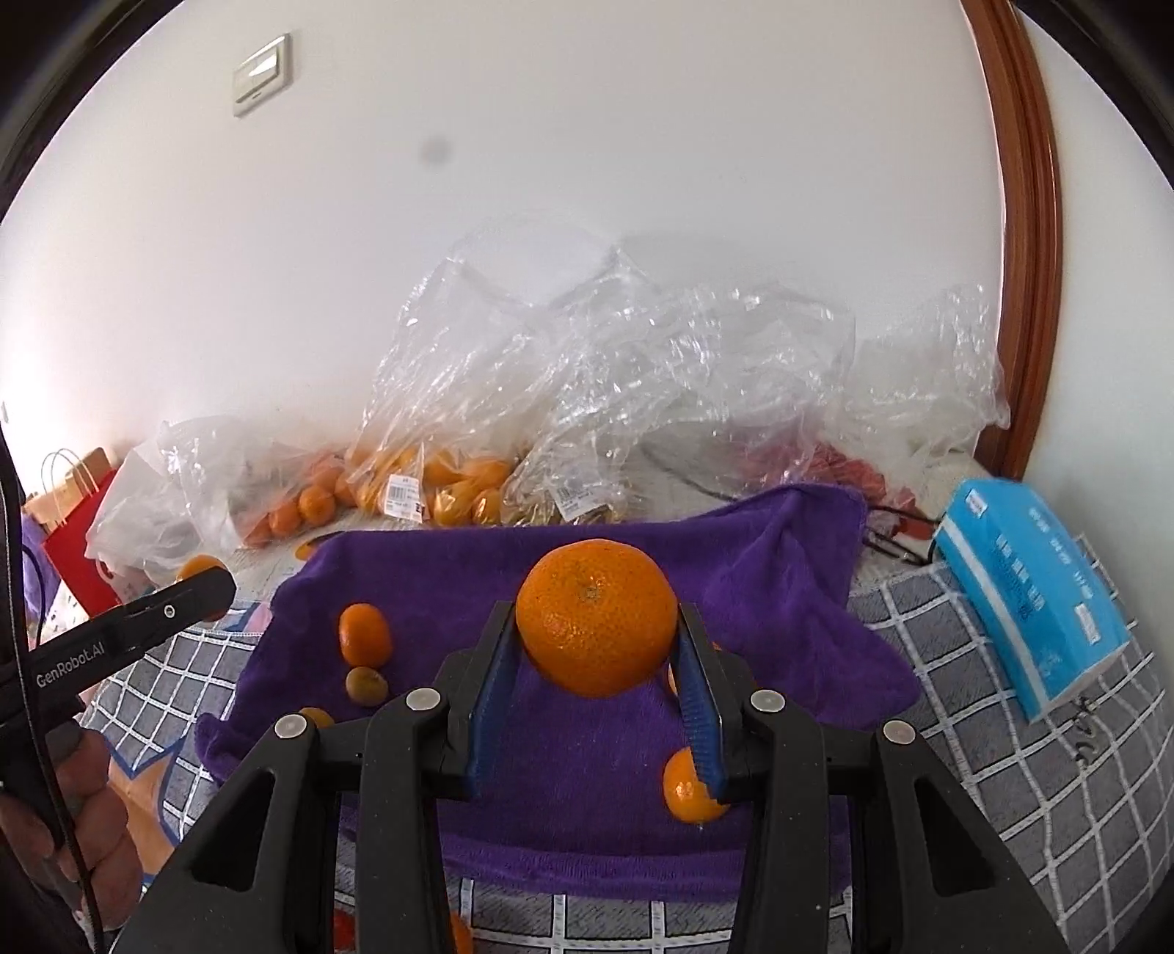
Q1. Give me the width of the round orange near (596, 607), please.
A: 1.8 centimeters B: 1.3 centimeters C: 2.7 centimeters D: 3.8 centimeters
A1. D

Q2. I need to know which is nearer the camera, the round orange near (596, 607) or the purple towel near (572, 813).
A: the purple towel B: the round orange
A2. B

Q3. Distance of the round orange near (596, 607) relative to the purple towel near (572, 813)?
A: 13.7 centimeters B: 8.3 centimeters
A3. A

